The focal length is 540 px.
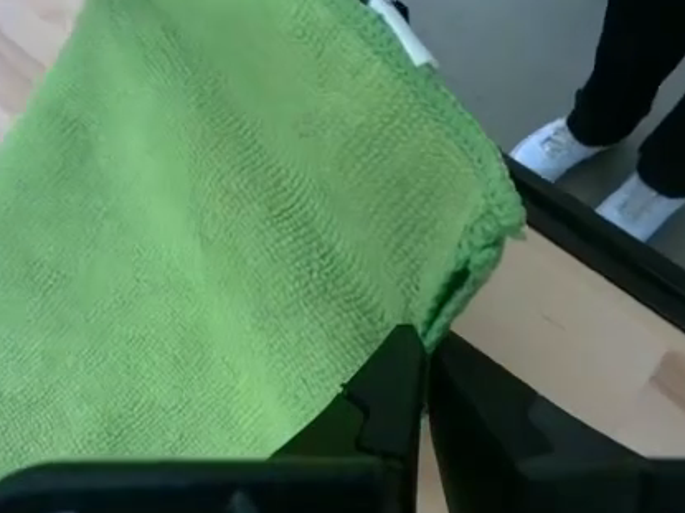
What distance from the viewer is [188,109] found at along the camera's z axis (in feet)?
0.514

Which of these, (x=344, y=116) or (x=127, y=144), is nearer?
(x=344, y=116)

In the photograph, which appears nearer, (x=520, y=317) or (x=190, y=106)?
(x=190, y=106)

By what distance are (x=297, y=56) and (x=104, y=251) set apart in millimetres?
103

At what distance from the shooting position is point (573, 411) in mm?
165

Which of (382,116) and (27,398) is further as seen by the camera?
(27,398)

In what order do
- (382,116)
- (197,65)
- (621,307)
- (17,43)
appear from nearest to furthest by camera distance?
(382,116) < (197,65) < (621,307) < (17,43)

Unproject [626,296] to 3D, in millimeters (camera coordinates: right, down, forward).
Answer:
(98, 14, 178)

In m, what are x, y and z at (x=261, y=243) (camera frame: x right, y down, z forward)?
(-0.021, -0.004, 0.145)

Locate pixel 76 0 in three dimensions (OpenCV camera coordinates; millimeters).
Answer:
(-128, -123, 263)

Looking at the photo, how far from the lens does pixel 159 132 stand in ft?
0.549

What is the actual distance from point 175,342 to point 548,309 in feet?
0.405

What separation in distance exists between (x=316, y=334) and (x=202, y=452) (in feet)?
0.194

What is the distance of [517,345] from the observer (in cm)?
17.5

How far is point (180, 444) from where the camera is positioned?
163 mm

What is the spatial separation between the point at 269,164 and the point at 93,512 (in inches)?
4.34

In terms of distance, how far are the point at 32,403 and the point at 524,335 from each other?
0.538 ft

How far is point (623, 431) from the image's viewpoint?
16.1 cm

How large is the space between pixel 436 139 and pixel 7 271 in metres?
0.166

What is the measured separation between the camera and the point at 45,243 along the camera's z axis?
0.628ft

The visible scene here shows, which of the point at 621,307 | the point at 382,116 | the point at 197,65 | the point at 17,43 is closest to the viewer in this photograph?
the point at 382,116

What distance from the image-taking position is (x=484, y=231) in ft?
0.301

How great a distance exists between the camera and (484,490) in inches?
2.62
